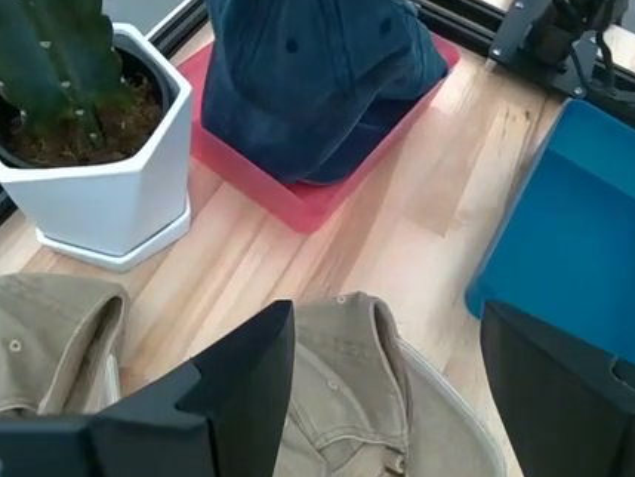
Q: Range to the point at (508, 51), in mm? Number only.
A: 565
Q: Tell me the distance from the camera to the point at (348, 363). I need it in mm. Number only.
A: 377
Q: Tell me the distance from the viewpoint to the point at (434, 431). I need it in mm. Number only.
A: 338
